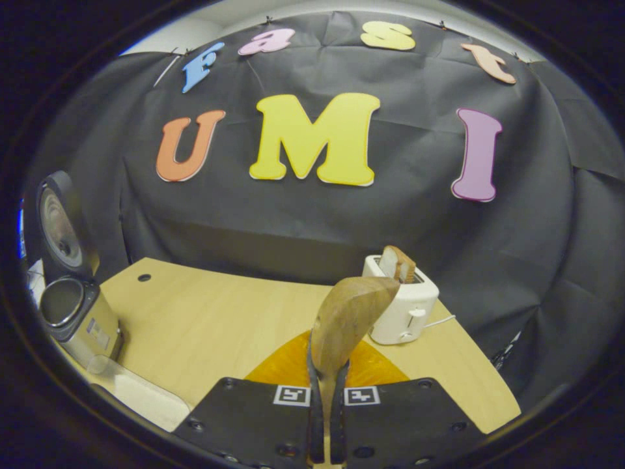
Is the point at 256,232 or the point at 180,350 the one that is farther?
the point at 256,232

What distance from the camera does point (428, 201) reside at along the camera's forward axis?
0.494 meters

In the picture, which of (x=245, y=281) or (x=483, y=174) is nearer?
(x=483, y=174)

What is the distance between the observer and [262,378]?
79mm

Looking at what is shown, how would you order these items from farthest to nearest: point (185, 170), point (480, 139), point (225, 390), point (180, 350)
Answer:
1. point (185, 170)
2. point (480, 139)
3. point (180, 350)
4. point (225, 390)

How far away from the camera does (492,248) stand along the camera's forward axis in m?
0.490

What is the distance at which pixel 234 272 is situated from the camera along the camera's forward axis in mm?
701

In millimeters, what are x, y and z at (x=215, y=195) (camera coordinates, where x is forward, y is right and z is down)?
(620, -304, -145)

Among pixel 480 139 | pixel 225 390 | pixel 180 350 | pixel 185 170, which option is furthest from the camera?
pixel 185 170

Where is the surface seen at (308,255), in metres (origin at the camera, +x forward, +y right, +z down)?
(0.616, -0.010, 0.066)

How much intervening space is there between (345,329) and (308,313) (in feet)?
1.516

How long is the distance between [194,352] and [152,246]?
26.78 inches

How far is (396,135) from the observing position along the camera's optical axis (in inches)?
18.65

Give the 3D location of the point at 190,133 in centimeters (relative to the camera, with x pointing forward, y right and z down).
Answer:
(59.9, -44.1, -42.6)

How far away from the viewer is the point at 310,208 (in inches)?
22.60

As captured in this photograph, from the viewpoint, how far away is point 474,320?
51.8cm

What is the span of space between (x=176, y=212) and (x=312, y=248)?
0.514 meters

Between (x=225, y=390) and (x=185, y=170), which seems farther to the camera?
(x=185, y=170)

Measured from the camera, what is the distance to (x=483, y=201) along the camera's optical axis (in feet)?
1.482

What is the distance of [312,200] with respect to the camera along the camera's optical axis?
56.8cm

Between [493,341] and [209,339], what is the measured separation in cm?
92.4

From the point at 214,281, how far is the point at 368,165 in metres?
0.604

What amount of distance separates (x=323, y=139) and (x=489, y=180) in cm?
47.5
